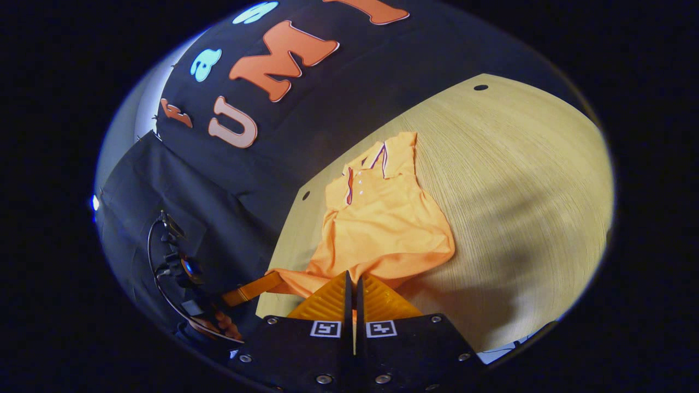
[INFO] lens-to-shirt seen at column 377, row 224 distance: 30.2 cm
[INFO] viewer distance to the point at column 252, row 135: 64.4 cm
[INFO] farther object (the point at column 343, row 106 | the point at column 424, row 156): The point at column 343, row 106
[INFO] estimated depth of the point at column 251, row 151: 71.6 cm
[INFO] camera range to the point at column 294, row 105: 53.8 cm
[INFO] depth reading for the point at column 377, row 283: 11.8 cm
[INFO] camera depth of the point at column 238, row 94: 45.5 cm
